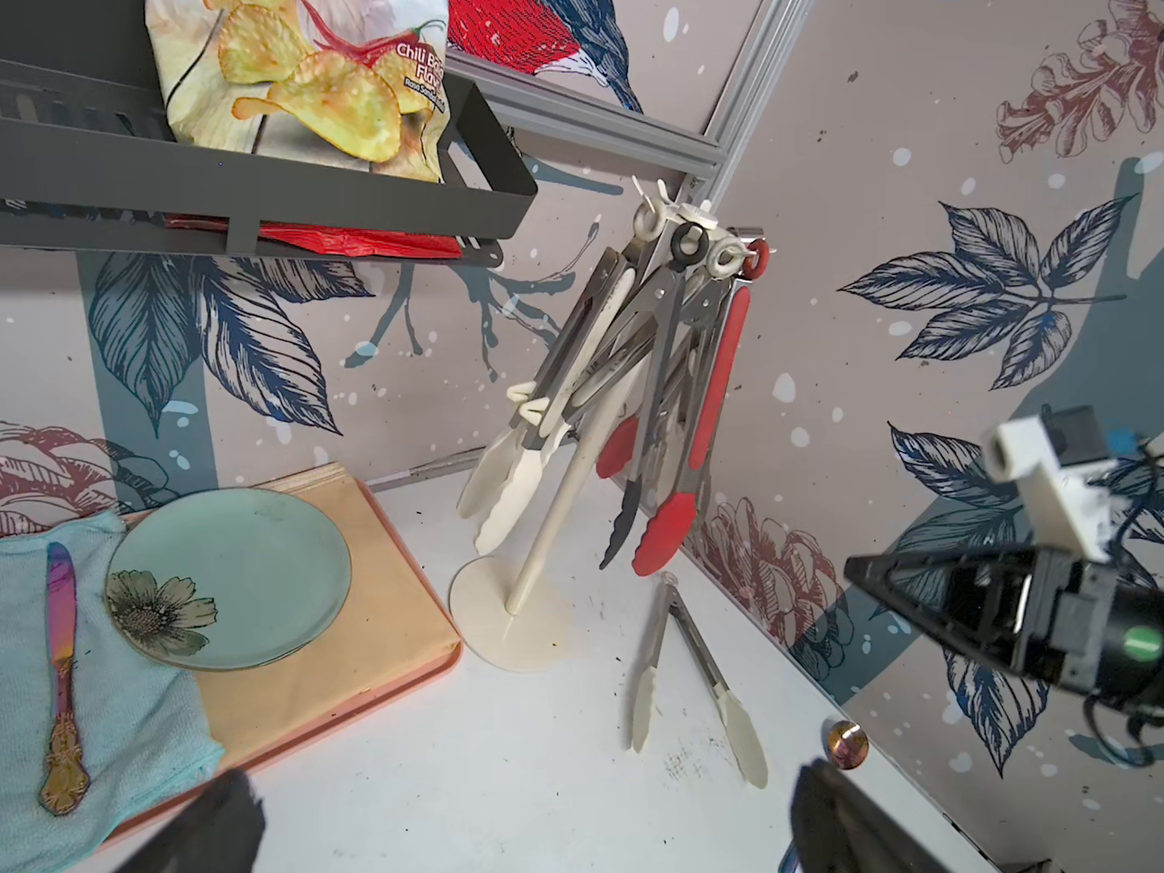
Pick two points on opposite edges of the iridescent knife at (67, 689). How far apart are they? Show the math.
Actual size ≈ 19.8 cm
Edge pixels: (63, 814), (72, 561)
Size in the image = √((72 - 63)² + (814 - 561)²) = 253 px
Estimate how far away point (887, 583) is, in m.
0.316
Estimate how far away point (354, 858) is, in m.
0.394
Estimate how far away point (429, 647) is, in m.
0.521
